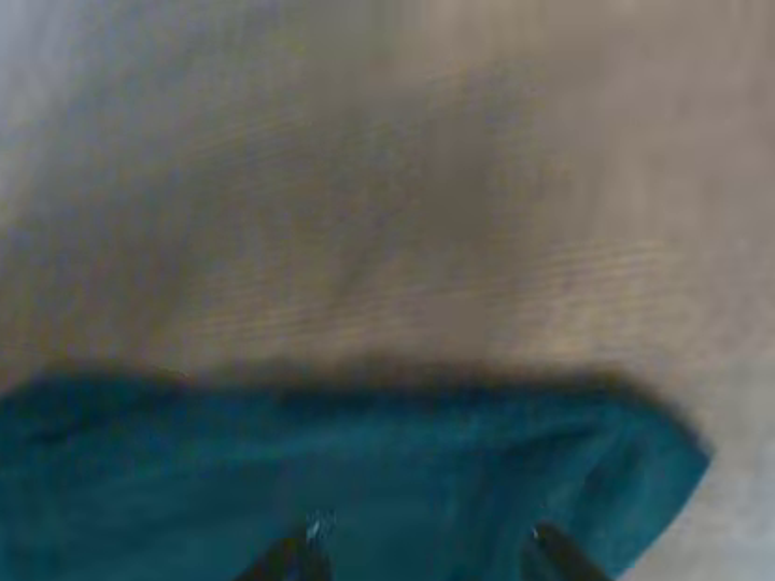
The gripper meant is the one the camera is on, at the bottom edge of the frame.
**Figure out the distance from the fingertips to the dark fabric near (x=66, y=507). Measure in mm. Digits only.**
226

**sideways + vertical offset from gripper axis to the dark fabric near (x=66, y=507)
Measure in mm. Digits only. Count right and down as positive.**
[-153, 103]

